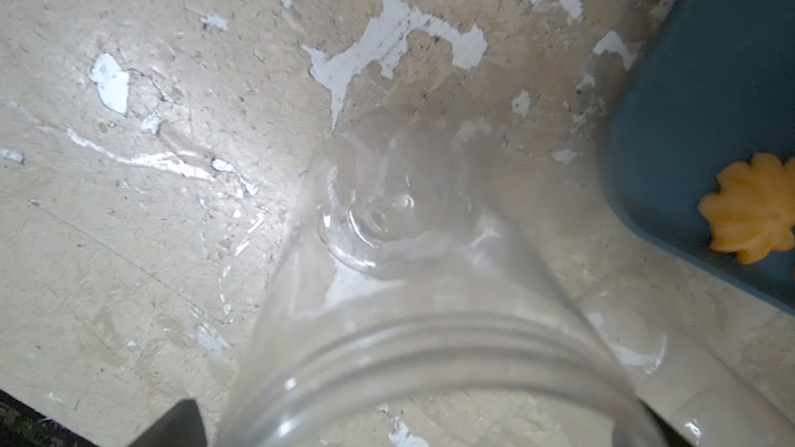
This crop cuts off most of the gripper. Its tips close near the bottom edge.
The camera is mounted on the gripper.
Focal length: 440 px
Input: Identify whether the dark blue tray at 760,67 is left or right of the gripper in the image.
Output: I'm going with right.
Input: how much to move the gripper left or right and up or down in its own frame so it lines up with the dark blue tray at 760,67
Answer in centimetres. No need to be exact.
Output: You'd move 13cm to the right and 5cm up.
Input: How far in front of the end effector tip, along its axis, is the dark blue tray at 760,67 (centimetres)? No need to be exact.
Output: About 10cm.
